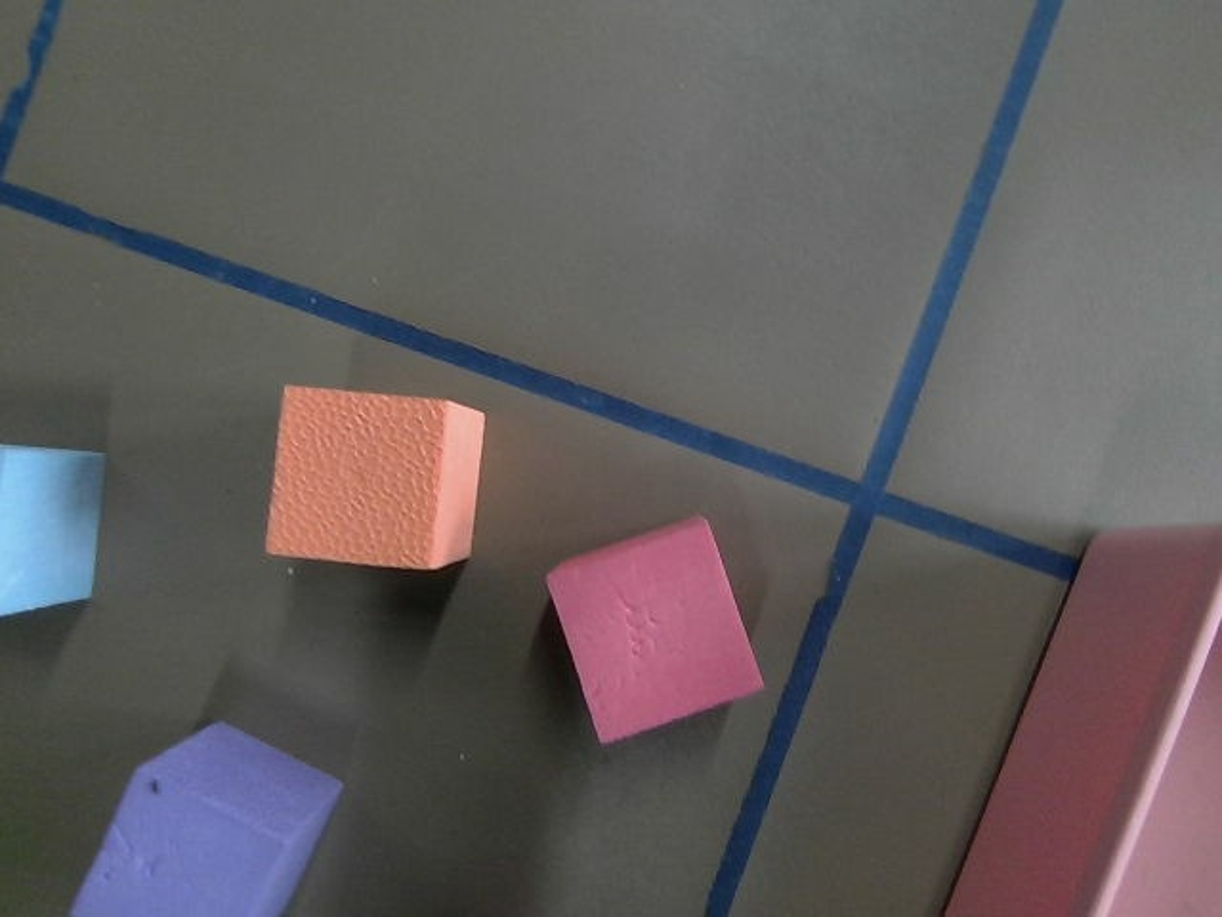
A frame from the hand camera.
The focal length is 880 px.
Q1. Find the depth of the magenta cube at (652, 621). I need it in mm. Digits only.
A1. 305

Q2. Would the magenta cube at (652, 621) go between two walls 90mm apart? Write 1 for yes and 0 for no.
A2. 1

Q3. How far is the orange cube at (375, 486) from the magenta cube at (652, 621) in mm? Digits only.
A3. 107

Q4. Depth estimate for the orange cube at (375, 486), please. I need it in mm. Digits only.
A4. 309

